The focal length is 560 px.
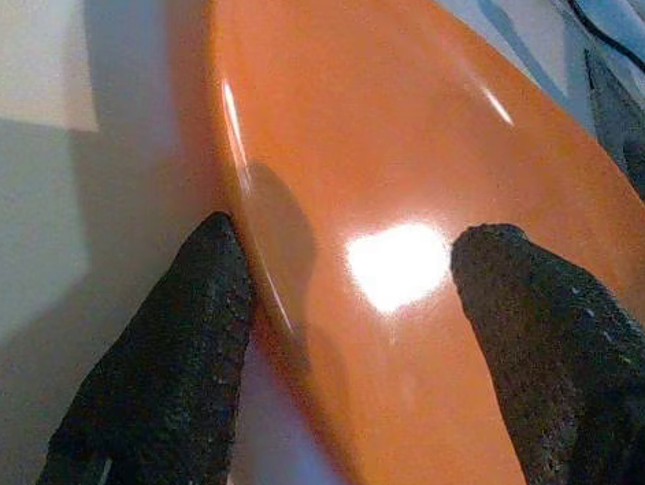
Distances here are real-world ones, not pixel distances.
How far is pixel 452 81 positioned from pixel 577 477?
0.616 ft

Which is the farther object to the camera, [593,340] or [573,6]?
[573,6]

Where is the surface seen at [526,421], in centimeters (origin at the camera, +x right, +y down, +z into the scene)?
(2.9, 2.6, 8.1)

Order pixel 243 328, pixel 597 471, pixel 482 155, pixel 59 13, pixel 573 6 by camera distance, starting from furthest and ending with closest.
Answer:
pixel 573 6 > pixel 482 155 > pixel 59 13 > pixel 243 328 > pixel 597 471

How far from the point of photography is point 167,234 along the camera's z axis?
4.14 inches

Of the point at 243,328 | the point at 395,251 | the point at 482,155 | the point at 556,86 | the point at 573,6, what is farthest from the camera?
the point at 573,6

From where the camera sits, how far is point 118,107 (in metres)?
0.111

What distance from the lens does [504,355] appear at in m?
0.089

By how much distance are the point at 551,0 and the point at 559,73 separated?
0.385 ft

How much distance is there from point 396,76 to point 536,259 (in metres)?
0.130

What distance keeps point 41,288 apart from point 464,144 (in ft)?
0.558

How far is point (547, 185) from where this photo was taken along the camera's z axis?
246mm

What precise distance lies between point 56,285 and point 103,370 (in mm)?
29

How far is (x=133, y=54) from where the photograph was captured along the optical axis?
0.392ft

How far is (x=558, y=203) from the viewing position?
0.804 feet

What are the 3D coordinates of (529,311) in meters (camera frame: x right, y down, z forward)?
(0.030, 0.010, 0.080)

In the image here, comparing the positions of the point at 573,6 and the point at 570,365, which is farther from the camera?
the point at 573,6

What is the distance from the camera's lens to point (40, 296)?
8.7 cm

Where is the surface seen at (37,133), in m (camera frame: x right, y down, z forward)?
(-0.052, -0.020, 0.098)

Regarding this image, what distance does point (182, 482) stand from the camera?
0.209 ft

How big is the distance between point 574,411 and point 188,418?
4.6 centimetres

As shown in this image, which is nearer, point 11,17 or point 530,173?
point 11,17

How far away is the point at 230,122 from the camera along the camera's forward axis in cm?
11.3
